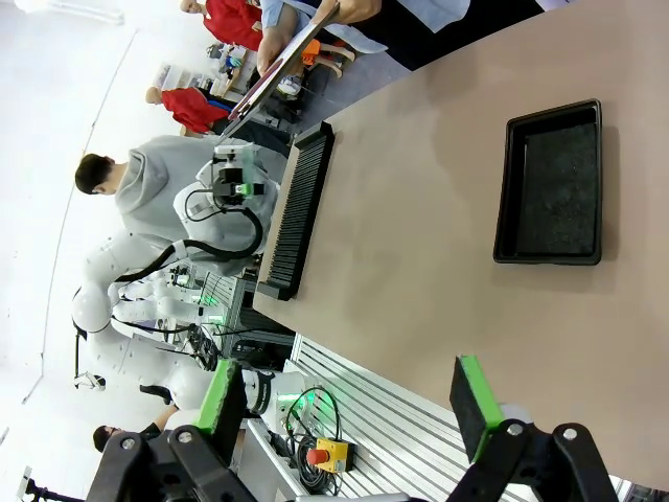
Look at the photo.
Point (87, 73) sits 4.07 m from the camera.
The actual distance between point (136, 84) and point (198, 433) is close to 5.81 m.
The estimated depth of point (131, 138) from the camera is 4.56 m.
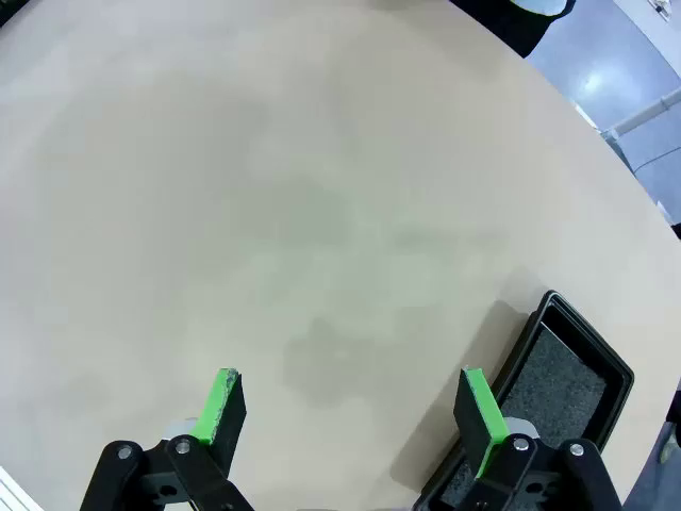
Point (172, 347) sits 0.23 m from the camera.
The actual distance between point (279, 129) and point (420, 302) is close to 0.16 m.
The estimated depth of point (433, 326) from the camera is 0.26 m.
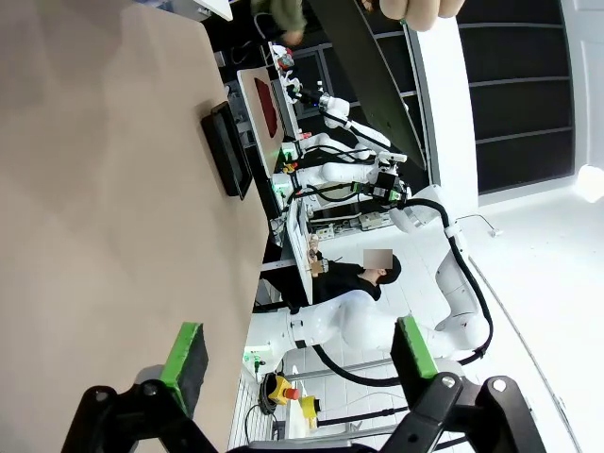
Point (222, 148) sits 0.61 m from the camera.
The actual distance between point (461, 208) and point (295, 235) is close to 3.27 m.
The estimated depth of point (471, 170) from the camera is 4.16 m.
